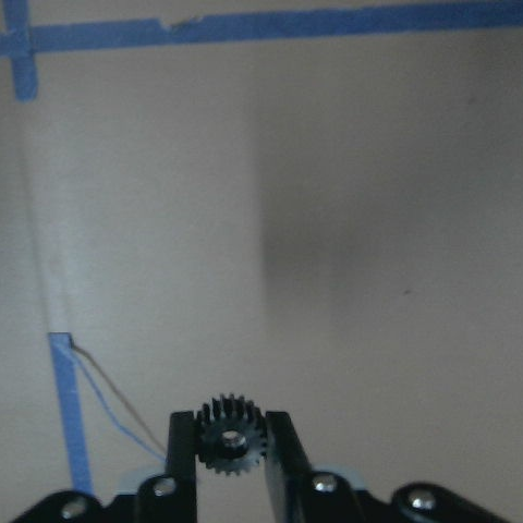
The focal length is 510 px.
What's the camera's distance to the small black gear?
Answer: 157 mm
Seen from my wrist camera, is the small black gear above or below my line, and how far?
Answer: up: 5 mm
